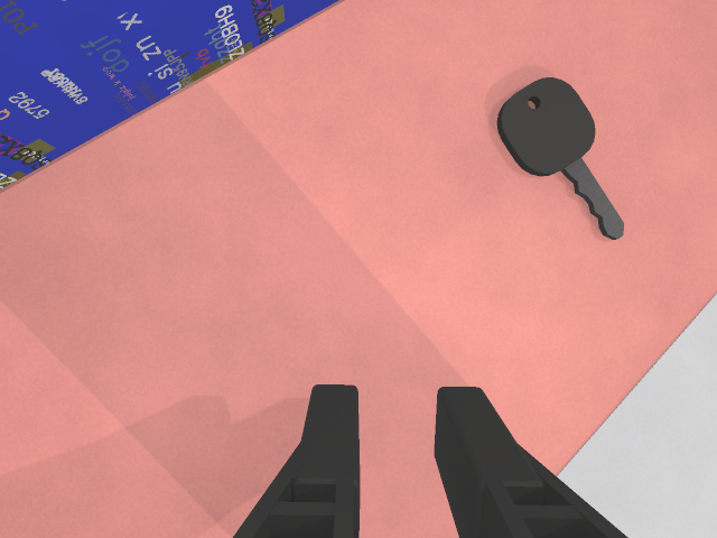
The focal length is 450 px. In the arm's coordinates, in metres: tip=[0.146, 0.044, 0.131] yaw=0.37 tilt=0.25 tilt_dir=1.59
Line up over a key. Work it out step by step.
Key: at (557, 142)
Going straight down, the gripper lands at: (375, 390)
Gap right in the picture ≈ 0.053 m
Gap up in the picture ≈ 0.074 m
Picture right, in the arm's axes = (cos(yaw), sin(yaw)) = (cos(0.37), sin(0.37)) = (0.932, 0.362)
Picture up, in the arm's axes = (-sin(yaw), cos(yaw)) = (-0.362, 0.932)
Move = gap right * picture right + gap up * picture up = 0.053 * (0.932, 0.362) + 0.074 * (-0.362, 0.932) = (0.023, 0.088) m
Goal = tip + move = (0.146, 0.044) + (0.023, 0.088) = (0.169, 0.132) m
Distance to move = sqrt(0.023^2 + 0.088^2) = 0.091 m
Lined up already (within 0.02 m)? 0.091 >= 0.02, so no
